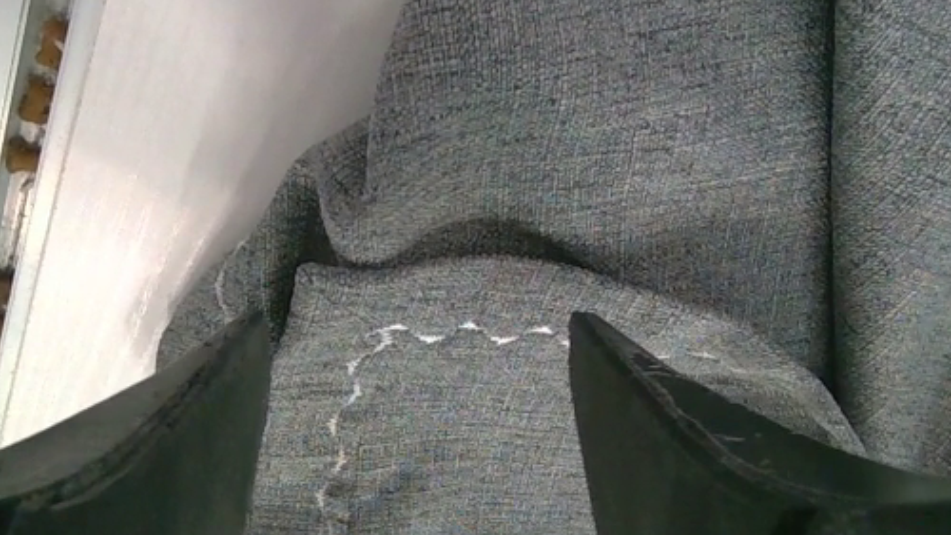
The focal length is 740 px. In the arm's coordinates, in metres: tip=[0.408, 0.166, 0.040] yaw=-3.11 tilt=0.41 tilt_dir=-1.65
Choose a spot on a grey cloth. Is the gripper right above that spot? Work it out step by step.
Grey cloth: at (702, 98)
Going straight down, the gripper lands at: (415, 317)
Error right in the picture ≈ 0.056 m
Error up in the picture ≈ 0.043 m
Picture right, in the arm's axes = (cos(yaw), sin(yaw)) = (cos(-3.11), sin(-3.11)) = (-1.000, -0.032)
Picture up, in the arm's axes = (-sin(yaw), cos(yaw)) = (0.032, -1.000)
Move = error right × picture right + error up × picture up = 0.056 × (-1.000, -0.032) + 0.043 × (0.032, -1.000) = (-0.055, -0.045) m
New position = tip + move = (0.408, 0.166) + (-0.055, -0.045) = (0.353, 0.121) m
Length of the move = √((-0.055)² + (-0.045)²) = 0.071 m
Lined up (within 0.02 m)? 0.071 ≥ 0.02, so no
